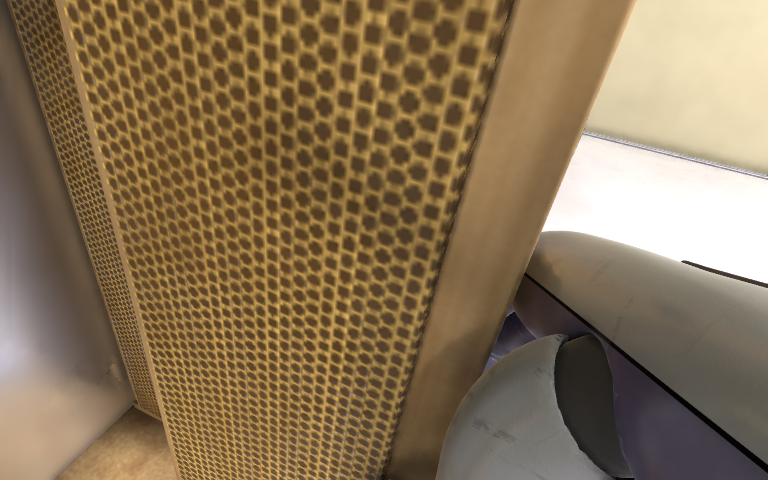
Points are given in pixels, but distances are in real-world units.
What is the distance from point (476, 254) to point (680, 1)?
1.96m

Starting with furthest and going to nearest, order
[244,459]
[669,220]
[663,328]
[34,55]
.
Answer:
[669,220] > [34,55] > [244,459] > [663,328]

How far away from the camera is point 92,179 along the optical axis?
27.0cm

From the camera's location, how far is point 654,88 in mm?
1667

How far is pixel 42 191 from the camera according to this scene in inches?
11.30

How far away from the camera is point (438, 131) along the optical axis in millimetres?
83

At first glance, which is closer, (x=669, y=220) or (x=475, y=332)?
(x=475, y=332)

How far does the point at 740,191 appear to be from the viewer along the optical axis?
1.47 metres

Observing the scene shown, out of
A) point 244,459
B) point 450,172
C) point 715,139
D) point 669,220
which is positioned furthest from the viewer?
point 715,139

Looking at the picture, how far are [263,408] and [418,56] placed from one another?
14.1cm

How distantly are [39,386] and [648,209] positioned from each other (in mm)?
1406

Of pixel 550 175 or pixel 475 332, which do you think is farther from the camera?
pixel 475 332

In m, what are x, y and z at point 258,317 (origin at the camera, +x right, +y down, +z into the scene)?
(-0.041, 0.025, 0.137)

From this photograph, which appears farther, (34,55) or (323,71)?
(34,55)

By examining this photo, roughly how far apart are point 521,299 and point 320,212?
0.06m

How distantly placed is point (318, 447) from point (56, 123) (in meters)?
0.25

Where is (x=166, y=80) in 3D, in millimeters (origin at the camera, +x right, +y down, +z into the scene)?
(-55, -40, 106)

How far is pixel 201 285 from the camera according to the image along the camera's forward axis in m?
0.14

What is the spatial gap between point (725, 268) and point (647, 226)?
19.9 centimetres

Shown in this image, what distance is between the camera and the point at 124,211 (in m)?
0.14

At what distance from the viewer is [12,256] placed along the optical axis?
0.28 m

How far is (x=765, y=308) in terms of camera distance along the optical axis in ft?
0.19

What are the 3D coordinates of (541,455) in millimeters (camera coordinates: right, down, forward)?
(27, 37, 73)
